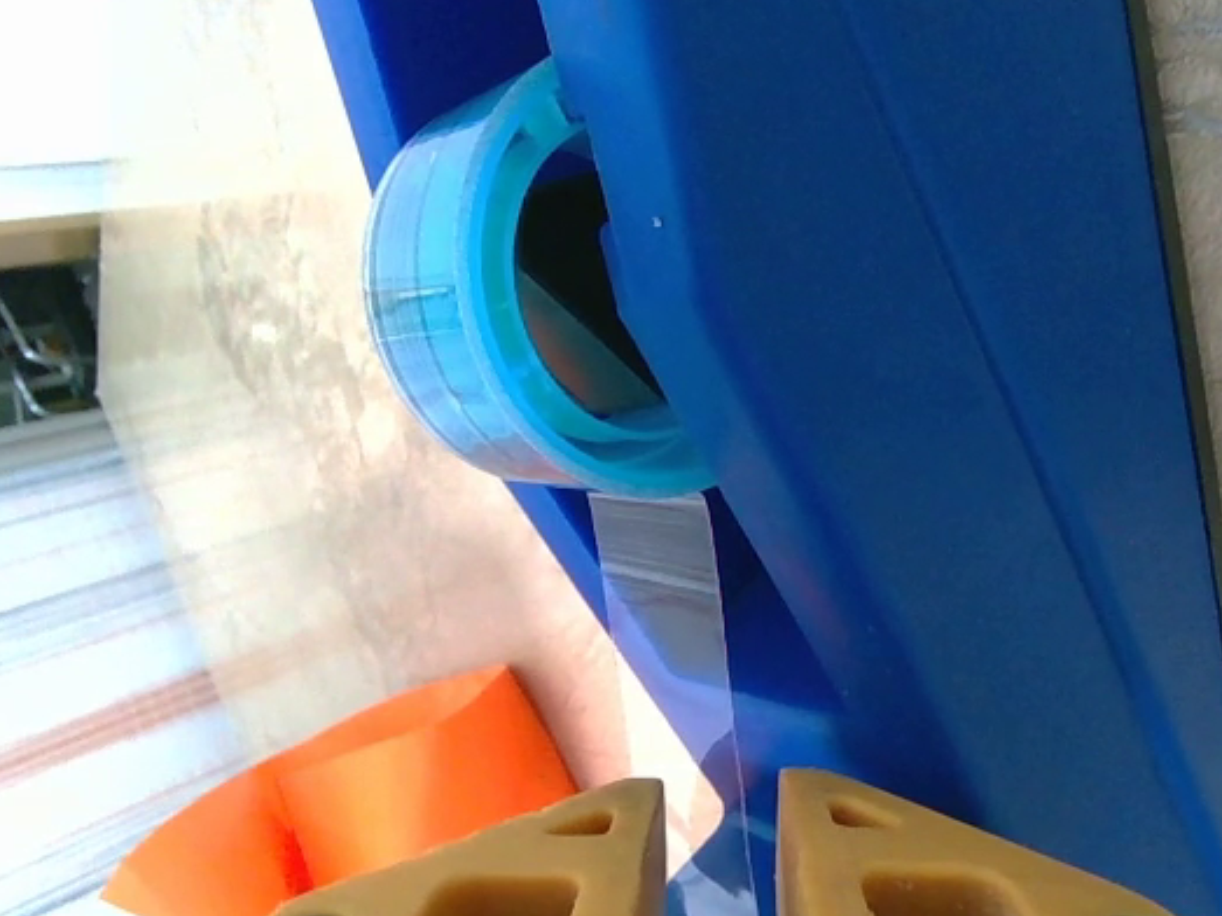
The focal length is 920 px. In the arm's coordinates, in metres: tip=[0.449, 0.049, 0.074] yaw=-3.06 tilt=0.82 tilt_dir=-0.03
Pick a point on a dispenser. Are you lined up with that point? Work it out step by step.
Dispenser: at (912, 349)
Where the gripper would land if lowered straight down: (739, 806)
Offset right in the picture ≈ 0.010 m
Offset up in the picture ≈ 0.048 m
Picture right, in the arm's axes = (cos(yaw), sin(yaw)) = (cos(-3.06), sin(-3.06)) = (-0.997, -0.082)
Picture up, in the arm's axes = (-sin(yaw), cos(yaw)) = (0.082, -0.997)
Move = offset right × picture right + offset up × picture up = 0.010 × (-0.997, -0.082) + 0.048 × (0.082, -0.997) = (-0.006, -0.049) m
New position = tip + move = (0.449, 0.049) + (-0.006, -0.049) = (0.443, 0.000) m
Length of the move = √((-0.006)² + (-0.049)²) = 0.049 m
Lined up (within 0.02 m)? 0.049 ≥ 0.02, so no
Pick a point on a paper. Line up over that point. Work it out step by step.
Paper: at (375, 805)
Where the gripper would land if lowered straight down: (739, 806)
Offset right in the picture ≈ -0.142 m
Offset up in the picture ≈ -0.097 m
Picture right, in the arm's axes = (cos(yaw), sin(yaw)) = (cos(-3.06), sin(-3.06)) = (-0.997, -0.082)
Picture up, in the arm's axes = (-sin(yaw), cos(yaw)) = (0.082, -0.997)
Move = offset right × picture right + offset up × picture up = -0.142 × (-0.997, -0.082) + (-0.097) × (0.082, -0.997) = (0.134, 0.108) m
New position = tip + move = (0.449, 0.049) + (0.134, 0.108) = (0.583, 0.157) m
Length of the move = √(0.134² + 0.108²) = 0.172 m
Already lined up (within 0.02 m)? 0.172 ≥ 0.02, so no
